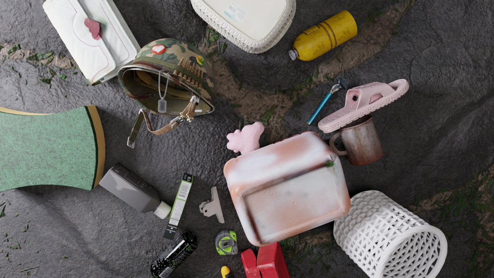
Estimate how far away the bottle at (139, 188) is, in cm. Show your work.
Edges: (106, 172), (168, 215)
Actual size ≈ 18.3 cm
Size in the image = √((168 - 106)² + (215 - 172)²) = 75 px
Focal length ≈ 350 px
Distance from the camera = focal length · actual size / size in the image = 350 · 18.3 / 75 = 85.4 cm
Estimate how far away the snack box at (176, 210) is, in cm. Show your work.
Edges: (189, 174), (167, 239)
Actual size ≈ 17.0 cm
Size in the image = √((189 - 167)² + (239 - 174)²) = 69 px
Distance from the camera = focal length · actual size / size in the image = 350 · 17.0 / 69 = 86.2 cm
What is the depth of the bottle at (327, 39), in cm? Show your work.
Edges: (289, 56), (355, 20)
Actual size ≈ 18.2 cm
Size in the image = √((355 - 289)² + (56 - 20)²) = 75 px
Distance from the camera = focal length · actual size / size in the image = 350 · 18.2 / 75 = 84.9 cm
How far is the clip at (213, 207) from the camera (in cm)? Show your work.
Edges: (213, 186), (222, 223)
Actual size ≈ 9.9 cm
Size in the image = √((222 - 213)² + (223 - 186)²) = 38 px
Distance from the camera = focal length · actual size / size in the image = 350 · 9.9 / 38 = 91.2 cm
